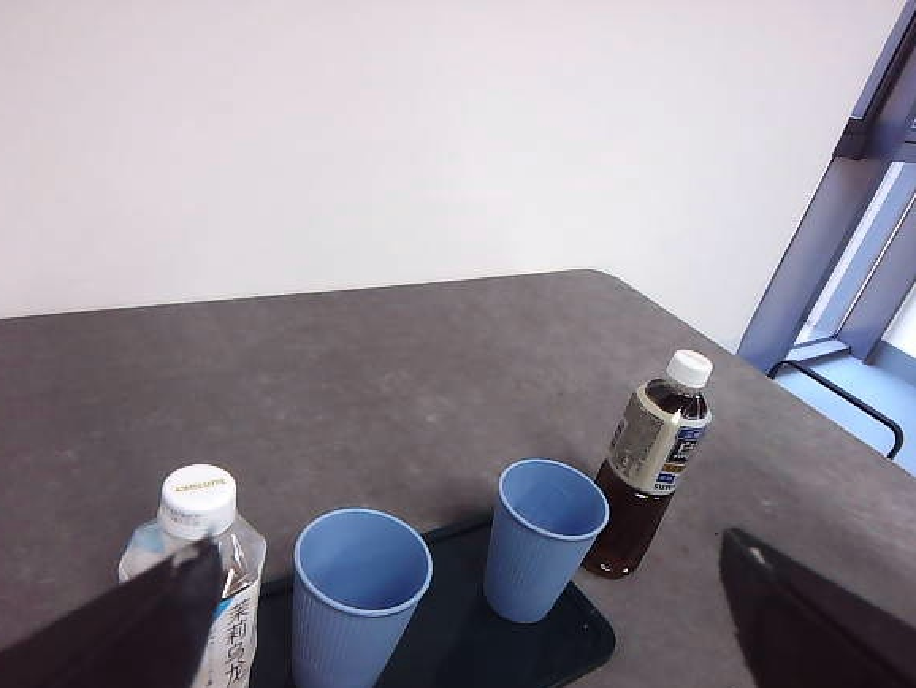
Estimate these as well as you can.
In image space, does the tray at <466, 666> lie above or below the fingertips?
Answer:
below
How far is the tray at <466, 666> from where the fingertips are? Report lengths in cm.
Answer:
around 43 cm
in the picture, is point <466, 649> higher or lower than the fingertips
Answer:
lower
